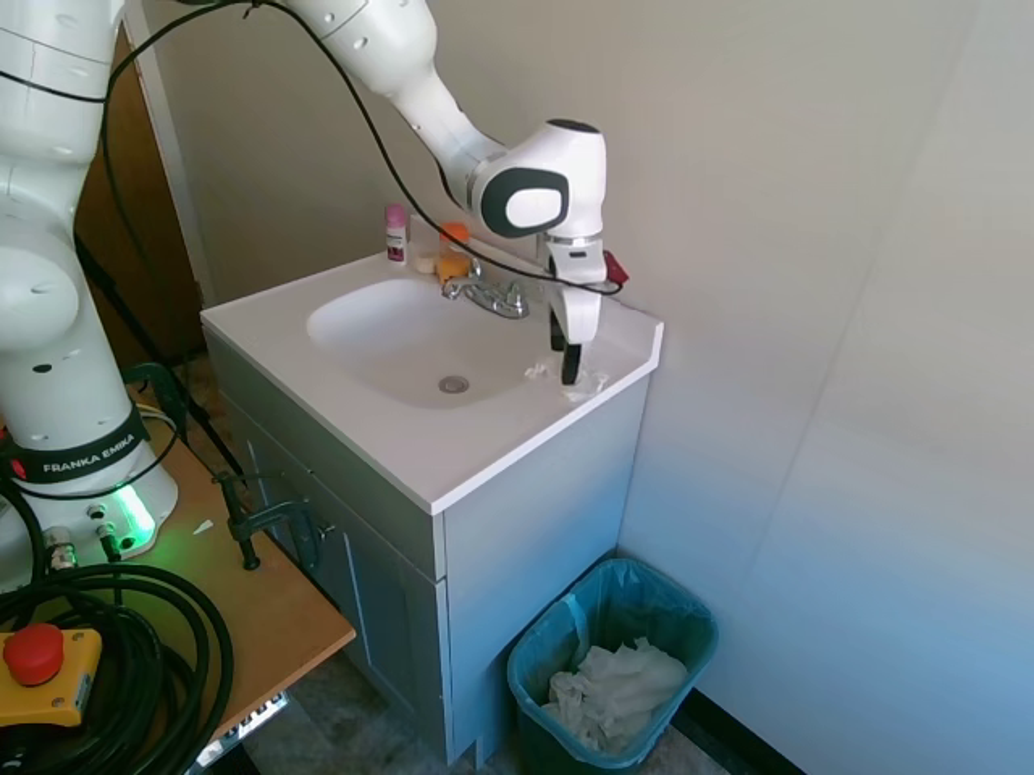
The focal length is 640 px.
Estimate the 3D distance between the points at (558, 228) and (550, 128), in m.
0.12
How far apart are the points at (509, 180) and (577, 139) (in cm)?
9.6
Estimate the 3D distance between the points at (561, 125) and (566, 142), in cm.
2.2
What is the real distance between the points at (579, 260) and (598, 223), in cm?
6.0
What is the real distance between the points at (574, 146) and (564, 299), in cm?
17.8
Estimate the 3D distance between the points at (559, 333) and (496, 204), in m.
0.29
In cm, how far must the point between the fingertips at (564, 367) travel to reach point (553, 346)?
4.4
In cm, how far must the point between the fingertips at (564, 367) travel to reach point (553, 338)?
5.0
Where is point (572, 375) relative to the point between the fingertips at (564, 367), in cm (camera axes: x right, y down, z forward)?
0.8, 1.3, -5.1
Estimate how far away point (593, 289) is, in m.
0.79
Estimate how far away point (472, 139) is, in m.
0.80
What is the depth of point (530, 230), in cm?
74.9
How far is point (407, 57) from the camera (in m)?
0.61
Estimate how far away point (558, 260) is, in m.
0.79
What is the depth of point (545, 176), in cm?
72.7
